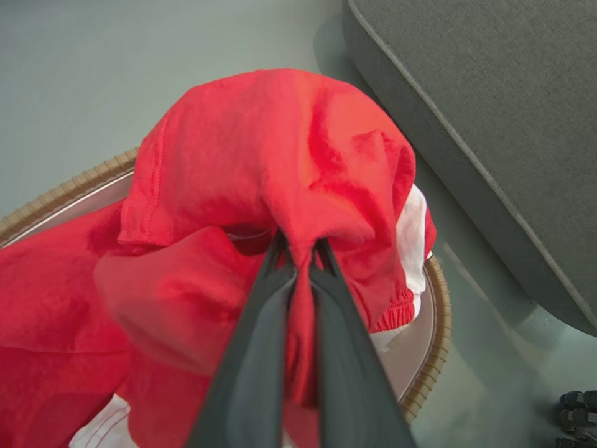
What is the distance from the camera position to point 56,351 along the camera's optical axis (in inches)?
6.59

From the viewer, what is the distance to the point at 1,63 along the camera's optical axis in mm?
314

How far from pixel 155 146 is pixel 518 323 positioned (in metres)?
0.521

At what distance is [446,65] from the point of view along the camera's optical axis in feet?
0.997

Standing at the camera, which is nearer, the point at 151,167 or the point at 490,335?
the point at 151,167

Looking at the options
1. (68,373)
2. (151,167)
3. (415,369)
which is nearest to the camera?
(151,167)

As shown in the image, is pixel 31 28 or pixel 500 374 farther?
pixel 500 374

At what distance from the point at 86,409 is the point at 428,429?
35.7 centimetres

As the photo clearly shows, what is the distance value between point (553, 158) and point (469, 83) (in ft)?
0.345

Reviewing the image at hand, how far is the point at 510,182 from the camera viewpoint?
1.042 ft

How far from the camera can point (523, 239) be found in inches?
13.46

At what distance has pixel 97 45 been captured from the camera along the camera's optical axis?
356 millimetres

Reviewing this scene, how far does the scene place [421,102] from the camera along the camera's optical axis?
348 mm

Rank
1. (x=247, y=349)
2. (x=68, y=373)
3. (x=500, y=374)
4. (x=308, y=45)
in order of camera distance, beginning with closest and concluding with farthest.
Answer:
(x=247, y=349) < (x=68, y=373) < (x=500, y=374) < (x=308, y=45)

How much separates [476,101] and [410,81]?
7.8 cm

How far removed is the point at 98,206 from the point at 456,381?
0.433 m

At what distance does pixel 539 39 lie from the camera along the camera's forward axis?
238 millimetres

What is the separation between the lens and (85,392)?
176mm

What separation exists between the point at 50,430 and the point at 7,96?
1.124 ft

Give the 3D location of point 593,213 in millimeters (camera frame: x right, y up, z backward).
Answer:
(270, 9, -272)

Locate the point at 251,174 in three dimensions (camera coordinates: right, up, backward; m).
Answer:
(-0.016, 0.017, -0.103)

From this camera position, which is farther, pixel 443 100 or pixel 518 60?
pixel 443 100

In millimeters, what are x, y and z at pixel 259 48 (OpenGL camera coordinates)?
(-55, 257, -431)
